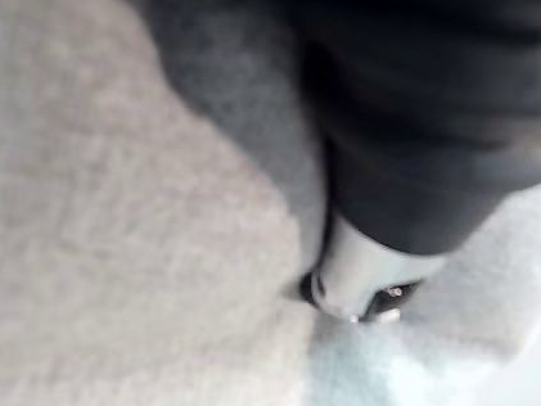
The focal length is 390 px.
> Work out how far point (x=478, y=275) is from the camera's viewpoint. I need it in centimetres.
Roughly 8.7 cm.
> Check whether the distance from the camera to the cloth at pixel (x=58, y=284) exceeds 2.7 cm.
yes
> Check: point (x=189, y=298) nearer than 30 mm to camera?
no
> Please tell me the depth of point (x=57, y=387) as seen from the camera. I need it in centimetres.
Close to 6.5 cm.
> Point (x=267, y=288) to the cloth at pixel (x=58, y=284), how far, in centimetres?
Somewhere around 3.7 cm.
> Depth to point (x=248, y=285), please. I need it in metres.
The camera is 0.078 m from point (x=248, y=285).
